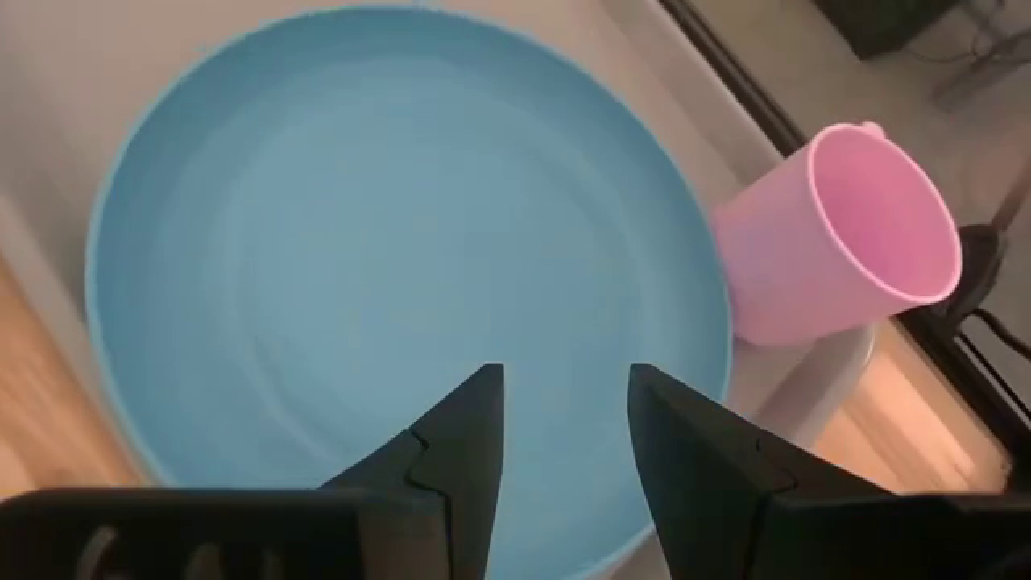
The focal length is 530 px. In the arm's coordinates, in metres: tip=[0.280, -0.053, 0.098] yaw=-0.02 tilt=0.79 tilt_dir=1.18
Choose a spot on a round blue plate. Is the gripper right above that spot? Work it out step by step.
Round blue plate: pixel (403, 242)
Spot straight below the gripper: (443, 436)
Gap right in the image ≈ -0.023 m
Gap up in the image ≈ 0.084 m
Image right, in the arm's axes = (cos(yaw), sin(yaw)) = (cos(-0.02), sin(-0.02)) = (1.000, -0.020)
Image up, in the arm's axes = (-sin(yaw), cos(yaw)) = (0.020, 1.000)
Move = gap right × image right + gap up × image up = -0.023 × (1.000, -0.020) + 0.084 × (0.020, 1.000) = (-0.021, 0.084) m
New position = tip + move = (0.280, -0.053) + (-0.021, 0.084) = (0.259, 0.031) m
Length of the move = √((-0.021)² + 0.084²) = 0.087 m
Lined up (within 0.02 m)? 0.087 ≥ 0.02, so no
